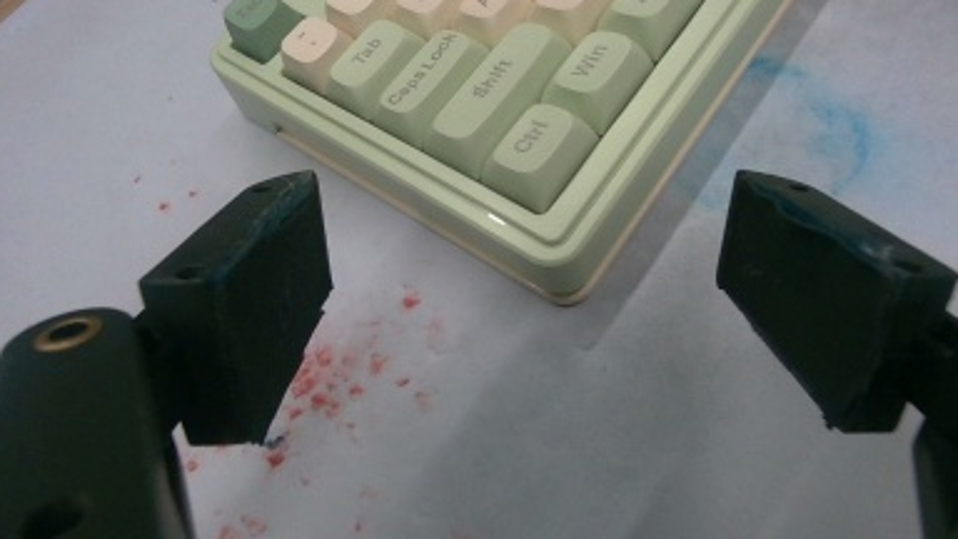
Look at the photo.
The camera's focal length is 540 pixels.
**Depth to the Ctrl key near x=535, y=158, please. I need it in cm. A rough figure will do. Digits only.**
12

